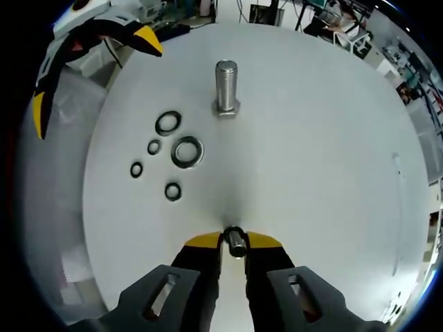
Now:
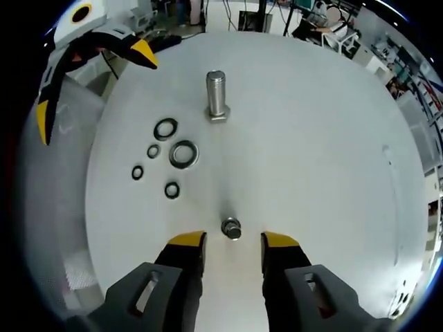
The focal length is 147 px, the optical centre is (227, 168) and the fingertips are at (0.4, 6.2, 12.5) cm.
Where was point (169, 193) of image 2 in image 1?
[169, 195]
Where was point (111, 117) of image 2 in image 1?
[112, 109]
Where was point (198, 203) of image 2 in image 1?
[200, 206]
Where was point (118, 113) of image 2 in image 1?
[119, 104]
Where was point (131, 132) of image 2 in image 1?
[131, 125]
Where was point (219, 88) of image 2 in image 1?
[229, 80]
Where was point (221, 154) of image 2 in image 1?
[229, 153]
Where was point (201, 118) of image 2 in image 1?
[208, 113]
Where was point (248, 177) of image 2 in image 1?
[256, 180]
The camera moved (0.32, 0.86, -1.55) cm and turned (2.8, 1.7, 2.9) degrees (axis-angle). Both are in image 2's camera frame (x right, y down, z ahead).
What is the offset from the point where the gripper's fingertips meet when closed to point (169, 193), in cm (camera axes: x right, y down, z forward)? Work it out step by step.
Match in image 1: (169, 195)
Lens distortion: small
Without the rotation = (169, 195) rotated by (-2.8, -1.7, -2.9) degrees = (165, 206)
Parallax in y = 206 − 193 = 13 px
Pixels from centre = 206 − 168 = 38 px
Depth = (focal length × move down − pixels from centre × move ahead) / parallax = (147 × 0.86 − 38 × (-1.55)) / 13 = (126.42 − (-58.9)) / 13 = 185.32 / 13 = 14.3 cm
Right of the camera ≈ -6.0 cm
Down from the camera ≈ 2.6 cm
From the fingertips = (right, down, depth) − fingertips = (-6.0, 2.6, 14.3) − (0.4, 6.2, 12.5) = (-6.4, -3.6, 1.8) cm
Between the fingers? no
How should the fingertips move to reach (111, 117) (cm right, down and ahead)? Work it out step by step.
Match in image 1: (112, 109)
Lens distortion: too large to triangulate
Depth ≈ 18.8 cm
Right of the camera ≈ -20.8 cm
Down from the camera ≈ -9.1 cm
From the fingertips = (right, down, depth) − fingertips = (-20.8, -9.1, 18.8) − (0.4, 6.2, 12.5) = (-21.2, -15.3, 6.3) cm
Between the fingers? no
